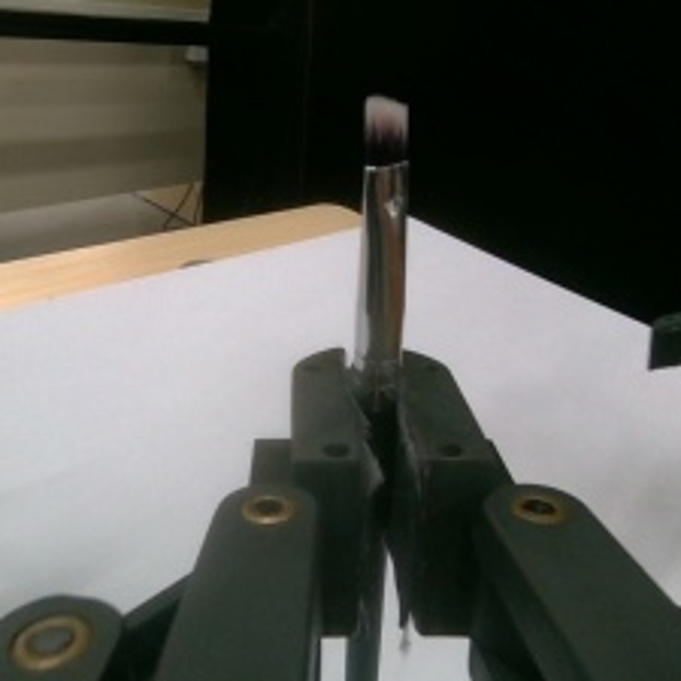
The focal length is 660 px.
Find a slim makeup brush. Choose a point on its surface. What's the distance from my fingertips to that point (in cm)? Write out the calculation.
Where the fingertips would meet: at (359, 406), depth ≈ 11.4 cm
Slim makeup brush: at (385, 189), depth ≈ 8.5 cm
Forward = object depth - fingertip depth = 8.5 - 11.4 = -2.9 cm
Right of the fingertips ≈ 0.1 cm
Down from the fingertips ≈ -3.0 cm
Straight-line distance = √(forward² + right² + down²) = √((-2.9)² + 0.1² + (-3.0)²) = 4.2 cm
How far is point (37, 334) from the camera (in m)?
0.394
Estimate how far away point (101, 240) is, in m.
1.882
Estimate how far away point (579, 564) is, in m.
0.062
